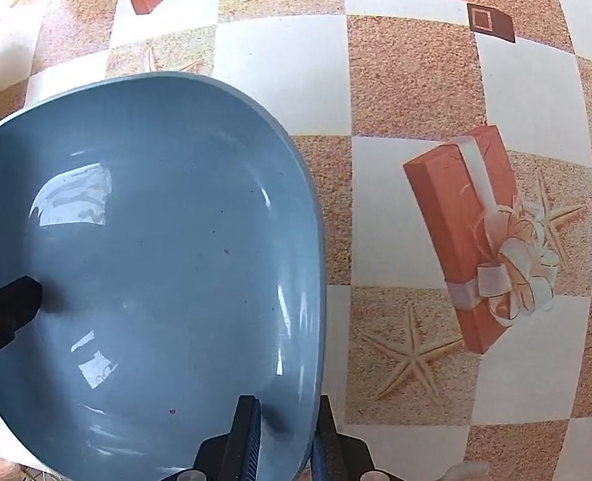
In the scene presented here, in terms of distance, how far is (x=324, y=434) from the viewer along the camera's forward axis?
0.292 ft

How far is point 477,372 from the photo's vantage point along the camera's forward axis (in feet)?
0.661

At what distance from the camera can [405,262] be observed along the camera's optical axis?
0.673ft

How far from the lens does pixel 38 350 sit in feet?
0.455

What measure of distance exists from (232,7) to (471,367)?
0.268 m

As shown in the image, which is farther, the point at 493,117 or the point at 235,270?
the point at 493,117

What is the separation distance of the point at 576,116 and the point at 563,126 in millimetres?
17

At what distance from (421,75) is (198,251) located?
164mm

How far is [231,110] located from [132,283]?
0.075 metres

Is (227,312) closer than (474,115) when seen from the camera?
Yes

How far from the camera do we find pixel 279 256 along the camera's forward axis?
0.419 feet

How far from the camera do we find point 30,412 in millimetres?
128

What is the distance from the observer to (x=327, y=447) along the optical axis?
82 mm

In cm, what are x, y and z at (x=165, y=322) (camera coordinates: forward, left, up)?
(13.6, 5.0, -3.0)

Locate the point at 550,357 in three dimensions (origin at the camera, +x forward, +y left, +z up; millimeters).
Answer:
(196, -165, -66)

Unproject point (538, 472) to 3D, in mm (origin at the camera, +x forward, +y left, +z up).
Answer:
(196, -181, -157)

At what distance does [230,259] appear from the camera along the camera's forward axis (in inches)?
5.21

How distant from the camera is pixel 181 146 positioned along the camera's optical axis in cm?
12.6

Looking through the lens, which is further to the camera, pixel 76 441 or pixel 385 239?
pixel 385 239

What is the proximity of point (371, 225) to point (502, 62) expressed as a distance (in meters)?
0.139

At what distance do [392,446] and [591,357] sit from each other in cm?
15.3
